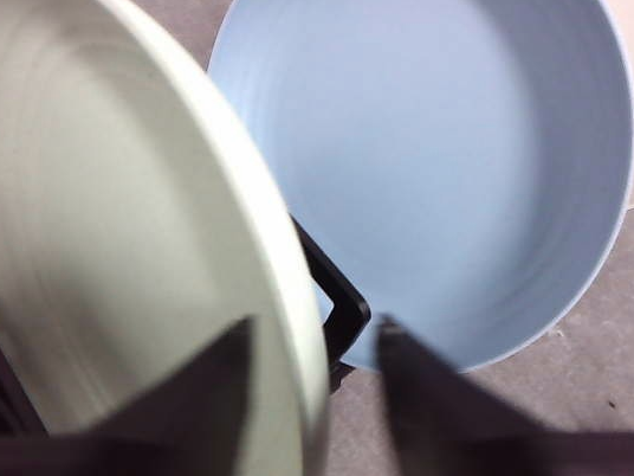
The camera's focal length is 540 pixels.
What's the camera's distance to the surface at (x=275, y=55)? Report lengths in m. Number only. 0.275
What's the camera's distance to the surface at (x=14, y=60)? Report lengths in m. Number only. 0.181
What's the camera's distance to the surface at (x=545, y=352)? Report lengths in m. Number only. 0.311
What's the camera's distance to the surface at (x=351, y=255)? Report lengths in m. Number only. 0.266
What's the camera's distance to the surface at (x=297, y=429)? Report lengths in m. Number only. 0.116
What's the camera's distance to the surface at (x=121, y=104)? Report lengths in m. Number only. 0.164
